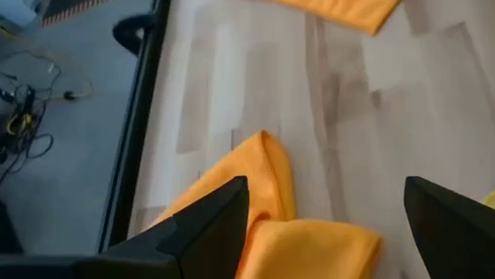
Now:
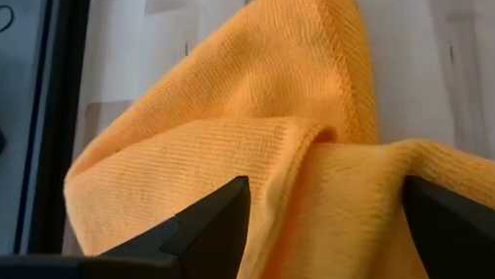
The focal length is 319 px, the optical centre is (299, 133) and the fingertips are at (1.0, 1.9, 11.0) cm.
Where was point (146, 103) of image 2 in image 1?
[177, 206]
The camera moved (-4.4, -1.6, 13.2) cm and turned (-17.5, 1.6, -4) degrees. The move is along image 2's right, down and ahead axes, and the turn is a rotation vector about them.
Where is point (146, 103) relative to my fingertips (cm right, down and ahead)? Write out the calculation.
Match in image 1: (177, 206)
Lens distortion: small
Without the rotation = (177, 206) rotated by (17.5, -1.6, 4) degrees = (168, 99)
Disparity in x = 168 - 146 = 22 px
Pixels from centre = 168 - 299 = -131 px
Depth = (focal length × move right - pixels from centre × move ahead) / disparity = (319 × (-4.4) - (-131) × 13.2) / 22 = (-1403.6 - (-1729.2)) / 22 = 325.6 / 22 = 14.8 cm
Right of the camera = (x - centre x) × depth / focal length = (146 - 299) × 14.8 / 319 = -7.1 cm
Down from the camera = (y - centre y) × depth / focal length = (103 - 133) × 14.8 / 319 = -1.4 cm
Offset = (right, down, depth) - fingertips = (-7.1, -1.4, 14.8) - (1.0, 1.9, 11.0) = (-8.1, -3.3, 3.8) cm
Between the fingers? no
